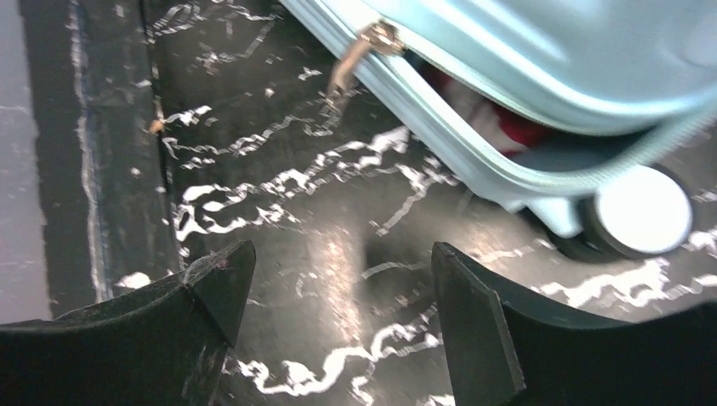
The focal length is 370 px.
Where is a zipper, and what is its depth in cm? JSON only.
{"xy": [377, 38], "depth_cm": 14.0}
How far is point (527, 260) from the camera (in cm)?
24.0
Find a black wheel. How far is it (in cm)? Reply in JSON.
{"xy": [638, 216], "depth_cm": 18.5}
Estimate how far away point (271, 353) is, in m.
0.265
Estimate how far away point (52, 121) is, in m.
0.324
